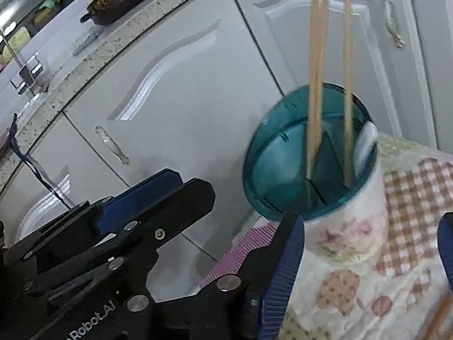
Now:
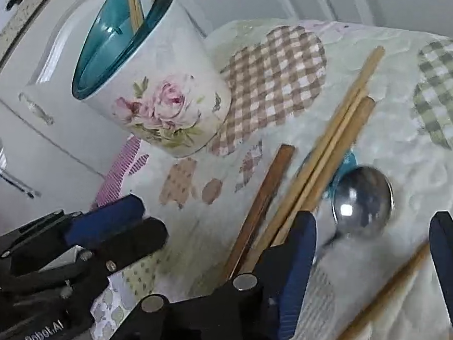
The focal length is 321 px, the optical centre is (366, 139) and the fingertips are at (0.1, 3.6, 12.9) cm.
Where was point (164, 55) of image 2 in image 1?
[370, 200]
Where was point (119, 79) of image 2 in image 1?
[336, 218]
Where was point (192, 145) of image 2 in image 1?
[356, 260]
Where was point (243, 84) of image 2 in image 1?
[399, 209]
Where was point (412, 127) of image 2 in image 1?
out of view
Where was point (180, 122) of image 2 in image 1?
[360, 246]
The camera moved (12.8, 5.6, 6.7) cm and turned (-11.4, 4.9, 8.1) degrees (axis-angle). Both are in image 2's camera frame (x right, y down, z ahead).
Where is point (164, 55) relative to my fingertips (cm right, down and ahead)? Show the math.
In image 1: (370, 200)
Lens distortion: too large to triangulate
Depth by eye ≈ 18.7 cm
Right of the camera ≈ -14.2 cm
Down from the camera ≈ -5.8 cm
From the fingertips = (right, down, depth) - fingertips = (-14.2, -5.8, 18.7) - (0.1, 3.6, 12.9) = (-14.3, -9.4, 5.8) cm
If I closed now, would that point be between the fingertips? no
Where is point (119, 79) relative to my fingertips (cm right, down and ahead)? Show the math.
In image 1: (336, 218)
Lens distortion: too large to triangulate
Depth by eye ≈ 16.6 cm
Right of the camera ≈ -16.6 cm
Down from the camera ≈ -4.0 cm
From the fingertips = (right, down, depth) - fingertips = (-16.6, -4.0, 16.6) - (0.1, 3.6, 12.9) = (-16.7, -7.6, 3.7) cm
If I closed now, would that point be between the fingertips? no
